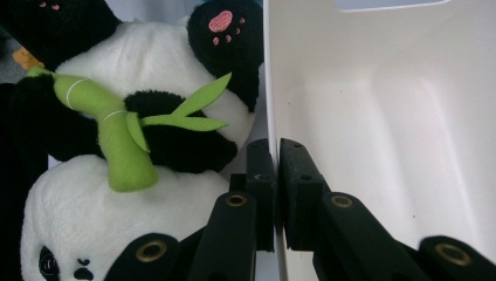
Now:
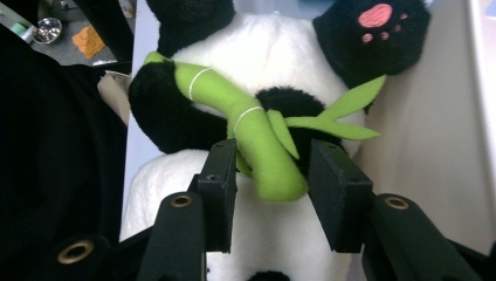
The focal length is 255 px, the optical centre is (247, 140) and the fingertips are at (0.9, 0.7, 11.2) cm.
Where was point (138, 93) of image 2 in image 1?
[14, 107]
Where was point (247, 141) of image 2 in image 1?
[103, 141]
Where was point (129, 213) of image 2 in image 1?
[25, 222]
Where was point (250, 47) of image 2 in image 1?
[125, 56]
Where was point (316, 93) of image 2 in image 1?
[186, 92]
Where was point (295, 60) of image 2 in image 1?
[166, 64]
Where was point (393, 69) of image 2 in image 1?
[243, 66]
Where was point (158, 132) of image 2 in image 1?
[46, 143]
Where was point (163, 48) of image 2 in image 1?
[47, 62]
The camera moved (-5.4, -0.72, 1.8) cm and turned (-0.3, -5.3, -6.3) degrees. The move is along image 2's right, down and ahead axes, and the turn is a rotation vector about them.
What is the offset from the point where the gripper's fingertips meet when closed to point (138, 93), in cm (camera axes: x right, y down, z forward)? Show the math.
In image 1: (14, 107)
Lens distortion: small
With the camera's turn undone = (14, 107) rotated by (0.3, 5.3, 6.3) degrees = (58, 86)
Parallax in x = 58 - 138 = -80 px
Pixels from centre = 58 - 247 = -189 px
Depth = (focal length * move right - pixels from centre * move ahead) / parallax = (255 * (-5.4) - (-189) * 1.8) / (-80) = (-1377 - (-340.2)) / (-80) = -1036.8 / (-80) = 13.0 cm
Right of the camera = (x - centre x) * depth / focal length = (138 - 247) * 13.0 / 255 = -5.6 cm
Down from the camera = (y - centre y) * depth / focal length = (93 - 140) * 13.0 / 255 = -2.4 cm
From the fingertips = (right, down, depth) - fingertips = (-5.6, -2.4, 13.0) - (0.9, 0.7, 11.2) = (-6.5, -3.1, 1.8) cm
Between the fingers? no
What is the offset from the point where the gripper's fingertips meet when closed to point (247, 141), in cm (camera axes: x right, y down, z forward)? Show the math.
In image 1: (103, 141)
Lens distortion: small
With the camera's turn undone = (103, 141) rotated by (0.3, 5.3, 6.3) degrees = (133, 126)
Parallax in x = 133 - 247 = -114 px
Pixels from centre = 133 - 247 = -114 px
Depth = (focal length * move right - pixels from centre * move ahead) / parallax = (255 * (-5.4) - (-114) * 1.8) / (-114) = (-1377 - (-205.2)) / (-114) = -1171.8 / (-114) = 10.3 cm
Right of the camera = (x - centre x) * depth / focal length = (247 - 247) * 10.3 / 255 = 0.0 cm
Down from the camera = (y - centre y) * depth / focal length = (141 - 140) * 10.3 / 255 = 0.0 cm
From the fingertips = (right, down, depth) - fingertips = (0.0, 0.0, 10.3) - (0.9, 0.7, 11.2) = (-0.9, -0.7, -0.9) cm
Between the fingers? yes
